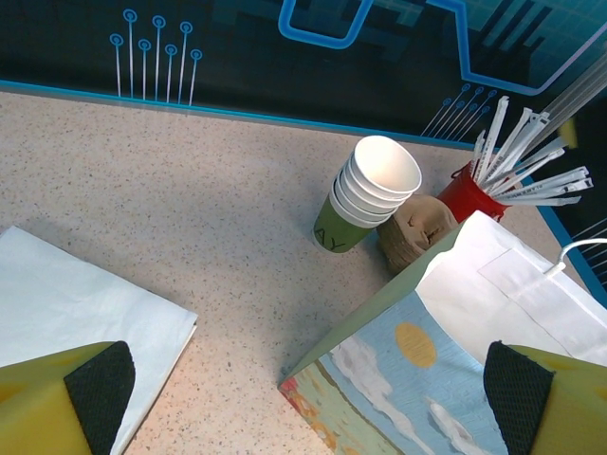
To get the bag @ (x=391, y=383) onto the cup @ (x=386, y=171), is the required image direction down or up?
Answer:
up
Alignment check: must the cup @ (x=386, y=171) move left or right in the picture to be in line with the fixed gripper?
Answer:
left
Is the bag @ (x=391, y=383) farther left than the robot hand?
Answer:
no
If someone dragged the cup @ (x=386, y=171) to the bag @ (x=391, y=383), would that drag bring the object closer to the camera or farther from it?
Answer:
closer
